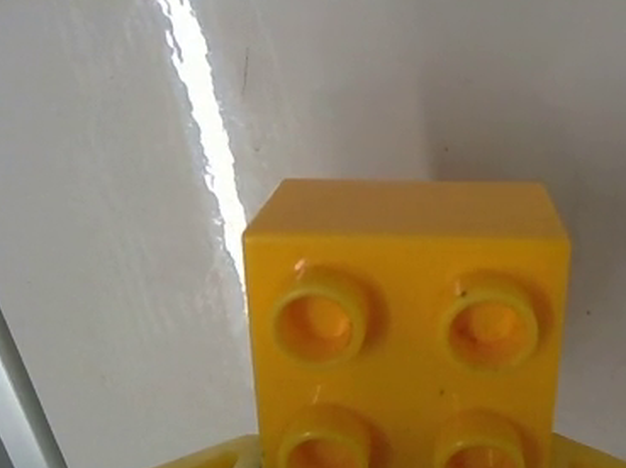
**Which is at a greater distance from the camera, the spot at pixel (280, 455) or the spot at pixel (27, 404)?**
The spot at pixel (27, 404)

**Compute the norm of the vector from the spot at pixel (331, 312) to the orange lego brick at (404, 333). Roughly is fine.**
8 millimeters

**Work out whether the spot at pixel (331, 312) or the spot at pixel (472, 36) is the more distant one.**
The spot at pixel (472, 36)

**How far apart, point to point, are the spot at pixel (302, 377) and the spot at pixel (416, 212)? Roughly is fine.**
21 millimeters

**How far from the camera would you say the spot at pixel (508, 331) is? Roughly is fine.**
67 millimeters

**The spot at pixel (302, 377) is how far from the camera? Roughly is fine.**
71 millimeters

**What is the direct line distance between the spot at pixel (472, 36) and the spot at pixel (27, 404)? Roughly is fine.**
118 millimeters

**Find the depth of the orange lego brick at (404, 333). Roughly is fine.**
68 millimeters

